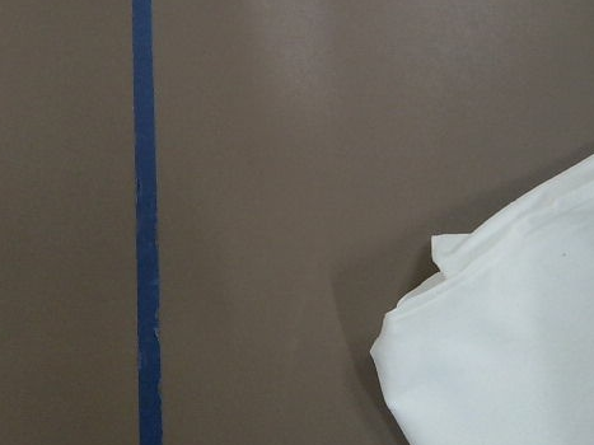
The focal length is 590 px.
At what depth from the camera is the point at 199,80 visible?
0.303 m

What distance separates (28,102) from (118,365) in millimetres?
135

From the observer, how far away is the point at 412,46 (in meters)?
0.317

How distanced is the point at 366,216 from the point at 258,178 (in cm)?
5.7

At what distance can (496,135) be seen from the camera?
309 mm

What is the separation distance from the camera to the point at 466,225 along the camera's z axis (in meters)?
0.297

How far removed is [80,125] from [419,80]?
0.174 m

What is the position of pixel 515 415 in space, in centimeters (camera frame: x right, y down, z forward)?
(10.1, 8.9, 27.1)

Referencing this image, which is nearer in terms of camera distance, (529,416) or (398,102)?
(529,416)

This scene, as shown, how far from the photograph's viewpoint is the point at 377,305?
28.5 cm

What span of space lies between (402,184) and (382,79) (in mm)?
59

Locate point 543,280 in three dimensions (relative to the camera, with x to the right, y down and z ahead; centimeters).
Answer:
(12.2, 2.9, 28.8)

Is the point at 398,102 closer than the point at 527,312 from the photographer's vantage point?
No

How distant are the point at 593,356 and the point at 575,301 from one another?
27 millimetres

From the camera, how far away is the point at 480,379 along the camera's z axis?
0.272 m

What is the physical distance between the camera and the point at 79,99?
0.296m

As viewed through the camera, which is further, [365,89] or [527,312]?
[365,89]

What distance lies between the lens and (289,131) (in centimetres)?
30.1

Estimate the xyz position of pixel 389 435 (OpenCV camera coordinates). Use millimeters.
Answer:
(43, 98, 273)

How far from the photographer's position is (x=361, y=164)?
300 mm

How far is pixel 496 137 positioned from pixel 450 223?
5.5 centimetres
